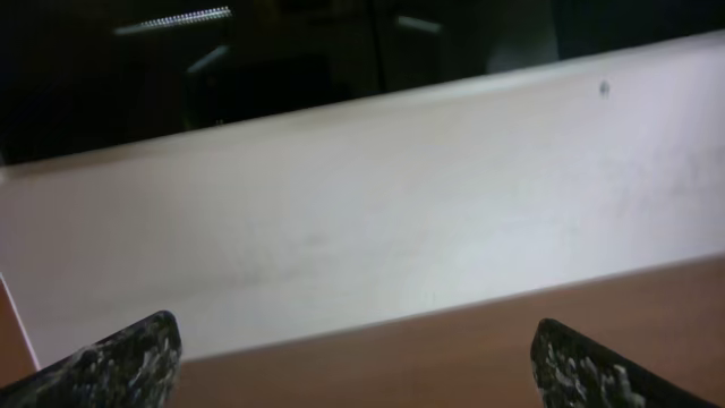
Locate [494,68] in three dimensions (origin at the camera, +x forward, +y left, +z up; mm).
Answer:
(631, -225, 235)

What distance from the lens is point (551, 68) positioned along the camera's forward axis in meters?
0.622

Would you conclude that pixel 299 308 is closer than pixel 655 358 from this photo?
No

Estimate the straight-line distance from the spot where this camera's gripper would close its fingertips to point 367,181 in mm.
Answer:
528

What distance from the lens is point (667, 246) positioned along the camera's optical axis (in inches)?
26.33

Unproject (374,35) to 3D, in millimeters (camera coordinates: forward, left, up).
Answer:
(610, -18, 281)

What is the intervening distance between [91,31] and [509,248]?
78.8 centimetres

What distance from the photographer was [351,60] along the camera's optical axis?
614 millimetres

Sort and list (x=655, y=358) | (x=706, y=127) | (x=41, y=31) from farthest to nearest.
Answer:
1. (x=706, y=127)
2. (x=41, y=31)
3. (x=655, y=358)

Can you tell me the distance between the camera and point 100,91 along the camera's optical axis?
1.972ft

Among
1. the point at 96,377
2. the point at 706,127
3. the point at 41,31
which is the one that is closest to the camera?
the point at 96,377

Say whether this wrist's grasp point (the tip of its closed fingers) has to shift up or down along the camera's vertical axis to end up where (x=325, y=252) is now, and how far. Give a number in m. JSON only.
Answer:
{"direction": "down", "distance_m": 0.047}

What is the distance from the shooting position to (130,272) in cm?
61.5

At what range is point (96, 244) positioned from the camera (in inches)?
23.81

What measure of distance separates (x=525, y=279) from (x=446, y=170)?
247 millimetres

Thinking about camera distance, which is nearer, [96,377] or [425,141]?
[96,377]

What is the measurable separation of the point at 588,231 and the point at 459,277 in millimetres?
247

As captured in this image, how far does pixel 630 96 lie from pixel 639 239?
0.838 ft

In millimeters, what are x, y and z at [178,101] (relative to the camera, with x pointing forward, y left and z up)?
(608, 308, 172)

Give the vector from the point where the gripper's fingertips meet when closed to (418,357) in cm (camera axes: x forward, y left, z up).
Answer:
(42.7, -7.9, -18.4)

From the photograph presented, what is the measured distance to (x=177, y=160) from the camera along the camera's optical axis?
1.949 feet

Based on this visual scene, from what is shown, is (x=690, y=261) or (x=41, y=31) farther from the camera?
(x=690, y=261)

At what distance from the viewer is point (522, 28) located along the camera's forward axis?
62.6cm

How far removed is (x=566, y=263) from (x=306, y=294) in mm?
470

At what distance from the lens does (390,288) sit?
64.8 cm

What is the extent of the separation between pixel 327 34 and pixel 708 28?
68.6 centimetres

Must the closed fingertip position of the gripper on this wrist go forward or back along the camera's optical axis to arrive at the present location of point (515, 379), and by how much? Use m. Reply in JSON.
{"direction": "forward", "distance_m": 0.347}
